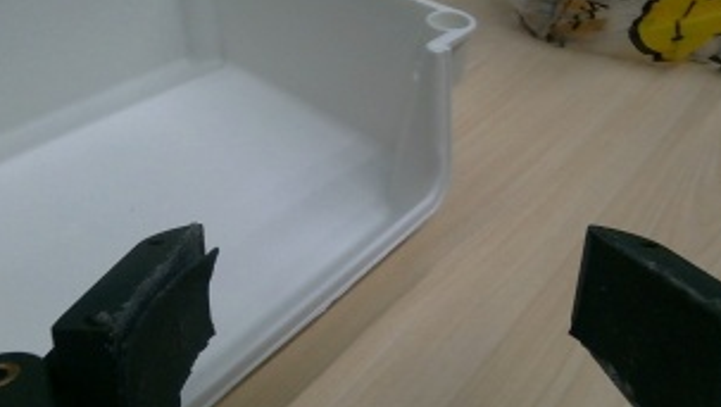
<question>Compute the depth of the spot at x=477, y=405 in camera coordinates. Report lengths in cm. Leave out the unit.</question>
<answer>17.5</answer>
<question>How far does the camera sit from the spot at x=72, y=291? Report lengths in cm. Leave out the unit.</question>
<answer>19.9</answer>
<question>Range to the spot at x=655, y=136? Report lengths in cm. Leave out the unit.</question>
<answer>29.5</answer>
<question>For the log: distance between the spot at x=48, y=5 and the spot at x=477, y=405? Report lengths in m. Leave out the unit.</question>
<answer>0.268</answer>
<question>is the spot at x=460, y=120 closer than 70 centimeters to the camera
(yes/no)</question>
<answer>yes</answer>
